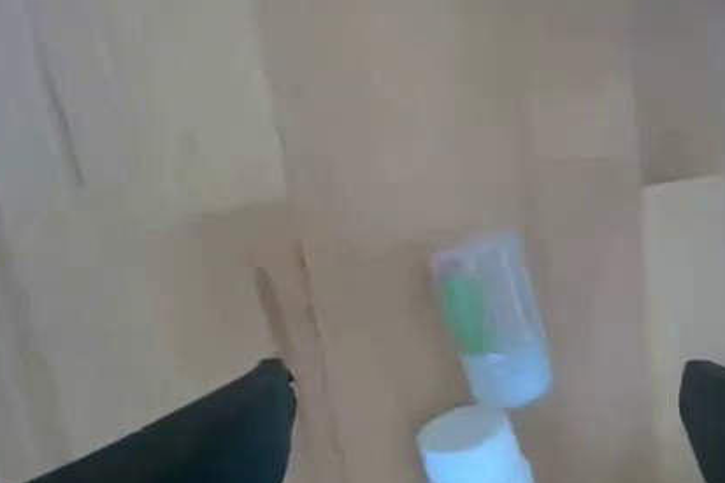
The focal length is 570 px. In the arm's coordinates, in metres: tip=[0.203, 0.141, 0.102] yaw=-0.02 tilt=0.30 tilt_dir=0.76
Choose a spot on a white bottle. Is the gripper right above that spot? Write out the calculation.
White bottle: at (474, 462)
Where the gripper would land: (391, 309)
Offset right in the image ≈ 0.025 m
Offset up in the image ≈ -0.051 m
Image right, in the arm's axes = (cos(yaw), sin(yaw)) = (cos(-0.02), sin(-0.02)) = (1.000, -0.020)
Image up, in the arm's axes = (-sin(yaw), cos(yaw)) = (0.020, 1.000)
Move = offset right * image right + offset up * image up = 0.025 * (1.000, -0.020) + (-0.051) * (0.020, 1.000) = (0.024, -0.051) m
Goal = tip + move = (0.203, 0.141) + (0.024, -0.051) = (0.227, 0.090) m
Distance to move = sqrt(0.024^2 + (-0.051)^2) = 0.056 m
Lined up (within 0.02 m)? 0.056 >= 0.02, so no
